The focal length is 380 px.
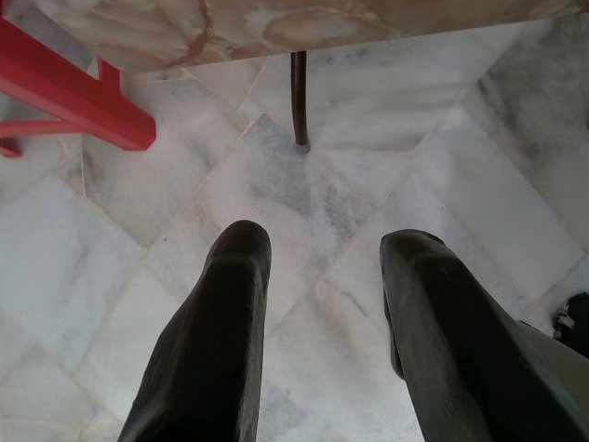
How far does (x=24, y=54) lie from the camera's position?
463 mm

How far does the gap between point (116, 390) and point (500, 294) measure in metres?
0.70

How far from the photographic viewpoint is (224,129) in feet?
2.23

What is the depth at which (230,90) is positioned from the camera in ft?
2.23

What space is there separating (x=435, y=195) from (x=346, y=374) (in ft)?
1.09

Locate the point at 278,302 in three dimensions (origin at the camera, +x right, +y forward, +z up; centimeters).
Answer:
(-2.8, 65.2, -14.2)

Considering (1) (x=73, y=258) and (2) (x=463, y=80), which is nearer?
(2) (x=463, y=80)

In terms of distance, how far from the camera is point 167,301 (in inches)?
27.08

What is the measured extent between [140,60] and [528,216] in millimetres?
598

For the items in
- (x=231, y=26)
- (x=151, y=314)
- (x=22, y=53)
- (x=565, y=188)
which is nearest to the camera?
(x=231, y=26)

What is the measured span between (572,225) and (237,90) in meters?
0.60

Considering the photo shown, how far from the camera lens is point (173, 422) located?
0.06 m

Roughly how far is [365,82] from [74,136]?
55.9 centimetres

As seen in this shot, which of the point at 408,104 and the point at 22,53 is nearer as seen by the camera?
the point at 22,53

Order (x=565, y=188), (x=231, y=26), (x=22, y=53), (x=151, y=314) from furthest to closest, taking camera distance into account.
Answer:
(x=151, y=314) > (x=565, y=188) > (x=22, y=53) > (x=231, y=26)

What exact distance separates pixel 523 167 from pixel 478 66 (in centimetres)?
18.3

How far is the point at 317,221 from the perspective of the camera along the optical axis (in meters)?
0.65

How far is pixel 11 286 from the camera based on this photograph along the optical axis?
2.442ft

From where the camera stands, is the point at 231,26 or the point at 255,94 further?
the point at 255,94

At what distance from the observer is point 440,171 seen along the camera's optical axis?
61.9cm

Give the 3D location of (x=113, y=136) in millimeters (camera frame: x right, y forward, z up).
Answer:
(-306, 634, 143)

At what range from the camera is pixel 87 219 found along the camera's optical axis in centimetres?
72.2

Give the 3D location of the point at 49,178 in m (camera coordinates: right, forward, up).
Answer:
(-0.481, 0.739, 0.084)
